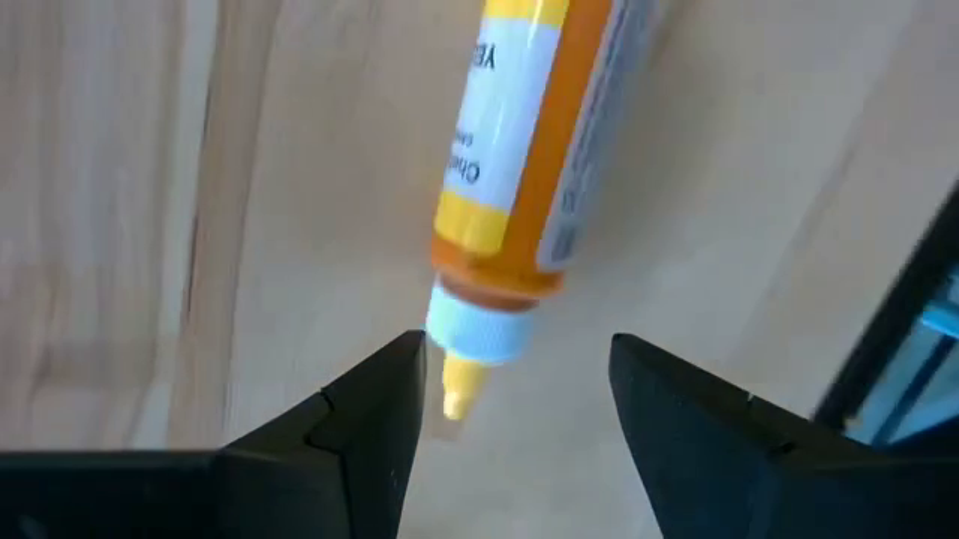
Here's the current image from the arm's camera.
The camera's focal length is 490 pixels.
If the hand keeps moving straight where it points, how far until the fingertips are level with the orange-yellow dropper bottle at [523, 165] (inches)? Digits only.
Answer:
0.3
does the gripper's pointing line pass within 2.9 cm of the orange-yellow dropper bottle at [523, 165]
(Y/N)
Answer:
N
